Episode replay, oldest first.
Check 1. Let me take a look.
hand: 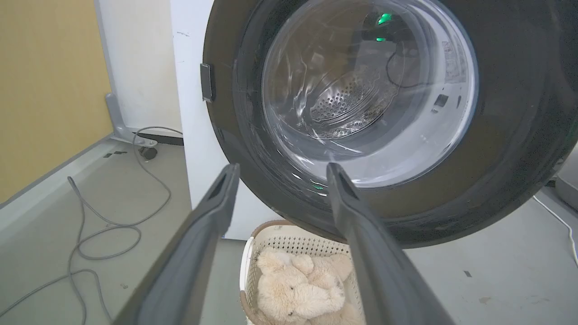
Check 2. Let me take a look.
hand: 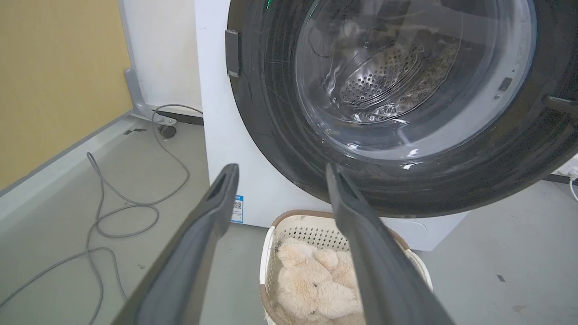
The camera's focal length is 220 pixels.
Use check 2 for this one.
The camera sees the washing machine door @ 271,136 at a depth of 40.2 centimetres.
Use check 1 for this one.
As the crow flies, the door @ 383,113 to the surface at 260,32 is 30.7 centimetres.
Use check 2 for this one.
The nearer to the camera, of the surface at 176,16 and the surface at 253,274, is the surface at 253,274.
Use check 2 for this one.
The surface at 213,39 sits 33.7 centimetres from the camera.
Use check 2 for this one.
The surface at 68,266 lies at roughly 50.0 centimetres from the camera.
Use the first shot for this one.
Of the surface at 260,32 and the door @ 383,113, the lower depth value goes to the surface at 260,32.
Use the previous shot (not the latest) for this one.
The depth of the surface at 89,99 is 81.8 centimetres.
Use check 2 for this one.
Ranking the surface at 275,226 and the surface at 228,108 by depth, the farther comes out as the surface at 275,226.
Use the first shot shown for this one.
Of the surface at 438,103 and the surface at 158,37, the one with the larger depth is the surface at 158,37.
